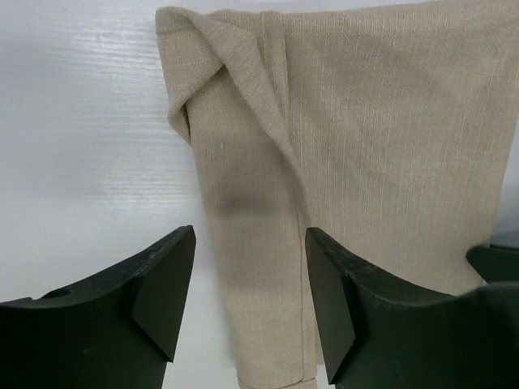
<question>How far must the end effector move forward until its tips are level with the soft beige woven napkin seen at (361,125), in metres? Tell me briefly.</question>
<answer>0.070 m in the pointing direction.</answer>
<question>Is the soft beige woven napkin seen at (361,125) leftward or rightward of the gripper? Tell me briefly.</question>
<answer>Right, that's it.</answer>
